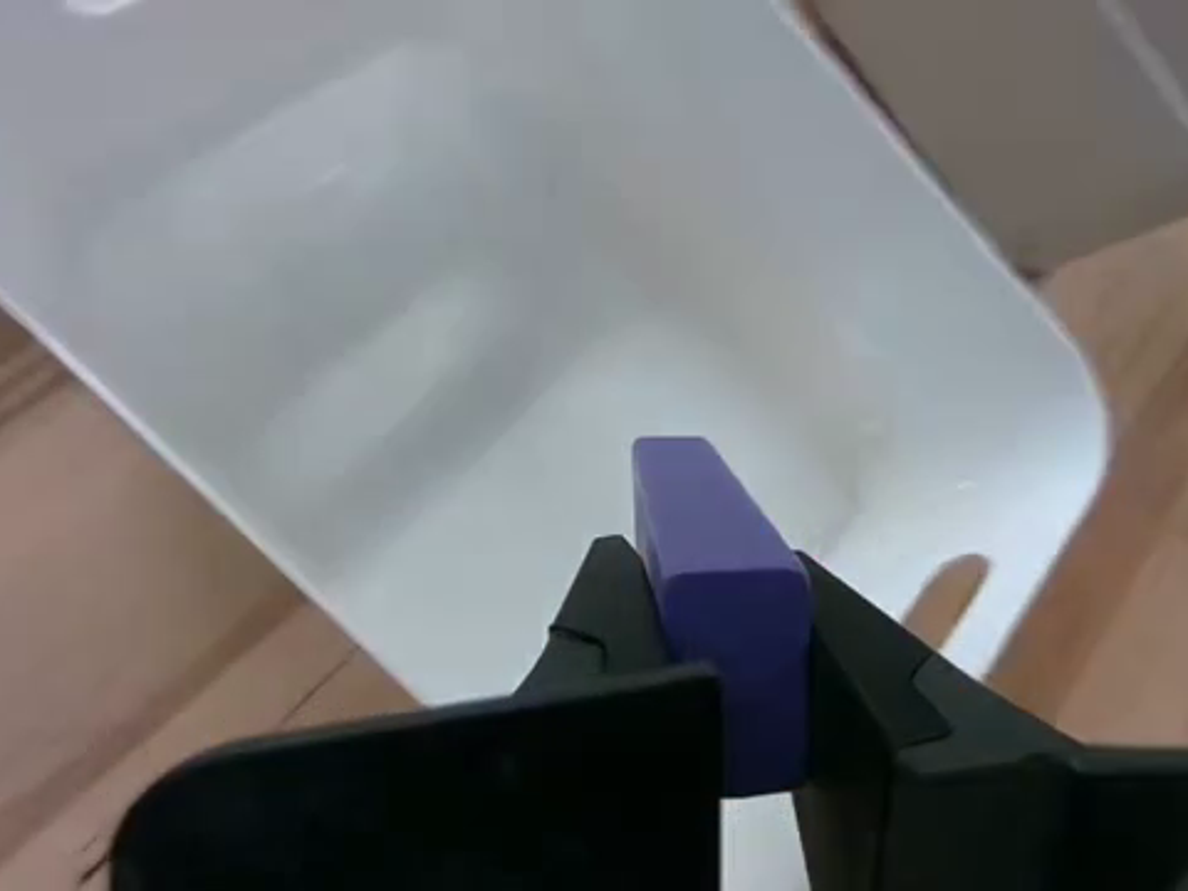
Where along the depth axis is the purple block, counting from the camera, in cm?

Approximately 9.7 cm

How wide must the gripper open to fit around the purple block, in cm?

Approximately 1.4 cm

